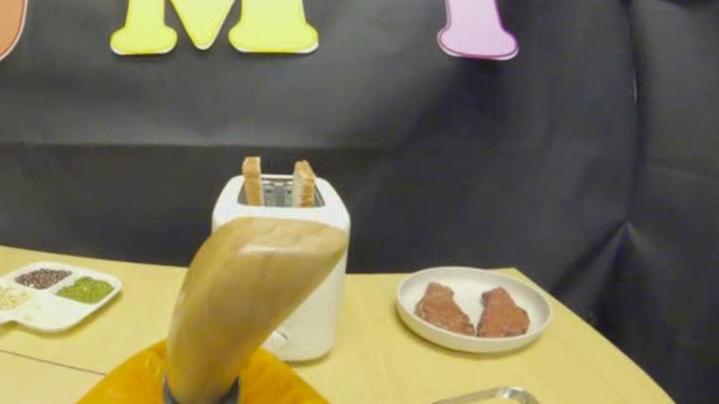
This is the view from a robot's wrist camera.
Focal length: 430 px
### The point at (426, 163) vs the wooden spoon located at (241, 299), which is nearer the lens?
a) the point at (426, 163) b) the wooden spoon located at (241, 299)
b

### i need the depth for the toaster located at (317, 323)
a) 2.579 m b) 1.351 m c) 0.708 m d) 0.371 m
d

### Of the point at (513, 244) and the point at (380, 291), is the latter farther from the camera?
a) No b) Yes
a

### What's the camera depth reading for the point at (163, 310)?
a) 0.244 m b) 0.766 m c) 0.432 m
c

